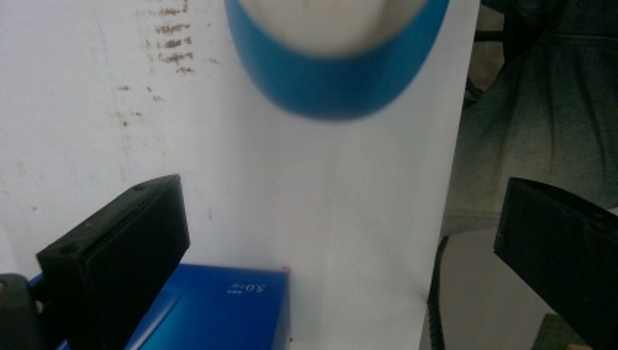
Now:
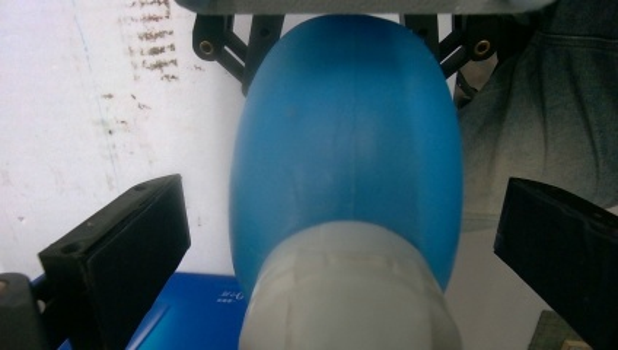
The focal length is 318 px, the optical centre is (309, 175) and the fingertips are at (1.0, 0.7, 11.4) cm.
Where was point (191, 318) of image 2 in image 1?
[201, 309]
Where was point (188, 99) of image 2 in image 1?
[203, 92]
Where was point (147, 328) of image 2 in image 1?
[158, 318]
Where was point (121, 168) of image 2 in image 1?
[135, 159]
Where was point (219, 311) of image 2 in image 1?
[229, 303]
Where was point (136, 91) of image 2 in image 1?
[151, 83]
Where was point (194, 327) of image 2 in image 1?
[205, 317]
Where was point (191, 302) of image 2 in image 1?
[201, 294]
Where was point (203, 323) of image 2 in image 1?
[213, 313]
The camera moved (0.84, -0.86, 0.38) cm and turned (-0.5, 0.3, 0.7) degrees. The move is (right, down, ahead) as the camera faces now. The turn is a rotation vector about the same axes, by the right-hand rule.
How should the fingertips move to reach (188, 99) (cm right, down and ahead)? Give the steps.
In image 1: (203, 92)
Lens distortion: small
With the camera's turn undone = (203, 92) rotated by (0.5, -0.3, -0.7) degrees = (200, 90)
Disparity in x = 200 - 188 = 12 px
Pixels from centre = 200 - 309 = -109 px
Depth = (focal length × move right - pixels from centre × move ahead) / disparity = (318 × 0.84 - (-109) × 0.38) / 12 = (267.12 - (-41.42)) / 12 = 308.54 / 12 = 25.7 cm
Right of the camera = (x - centre x) × depth / focal length = (188 - 309) × 25.7 / 318 = -9.8 cm
Down from the camera = (y - centre y) × depth / focal length = (99 - 175) × 25.7 / 318 = -6.1 cm
Offset = (right, down, depth) - fingertips = (-9.8, -6.1, 25.7) - (1.0, 0.7, 11.4) = (-10.8, -6.8, 14.3) cm
Would the fingertips close on that exact spot? no
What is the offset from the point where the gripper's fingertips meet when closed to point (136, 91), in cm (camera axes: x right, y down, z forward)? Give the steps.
In image 1: (151, 83)
Lens distortion: small, but the parallax is too slight for a reliable depth
Depth ≈ 26.6 cm
Right of the camera = (x - centre x) × depth / focal length = (136 - 309) × 26.6 / 318 = -14.5 cm
Down from the camera = (y - centre y) × depth / focal length = (91 - 175) × 26.6 / 318 = -7.0 cm
Offset = (right, down, depth) - fingertips = (-14.5, -7.0, 26.6) - (1.0, 0.7, 11.4) = (-15.5, -7.7, 15.2) cm
Would the fingertips close on that exact spot? no
